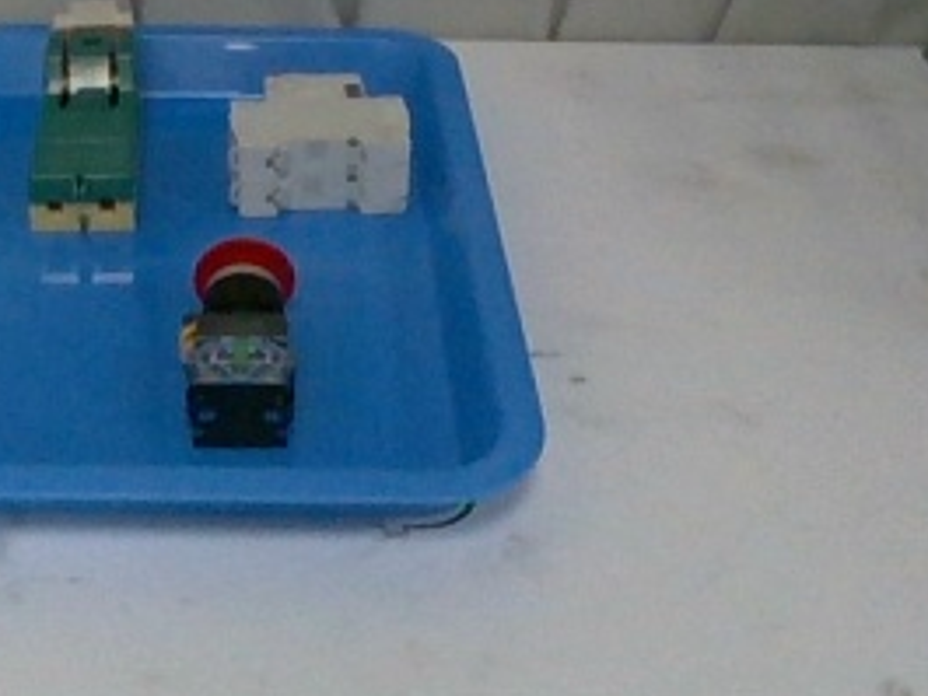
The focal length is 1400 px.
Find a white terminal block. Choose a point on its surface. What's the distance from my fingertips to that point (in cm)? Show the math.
Where the fingertips would meet: at (408, 468), depth ≈ 10.2 cm
White terminal block: at (323, 145), depth ≈ 59.5 cm
Forward = object depth − fingertip depth = 59.5 − 10.2 = 49.3 cm
Right of the fingertips ≈ 0.7 cm
Down from the fingertips ≈ -3.4 cm
Distance = √(forward² + right² + down²) = √(49.3² + 0.7² + (-3.4)²) = 49.4 cm
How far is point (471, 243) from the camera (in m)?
0.54
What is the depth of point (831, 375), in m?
0.52
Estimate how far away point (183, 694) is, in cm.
40.0
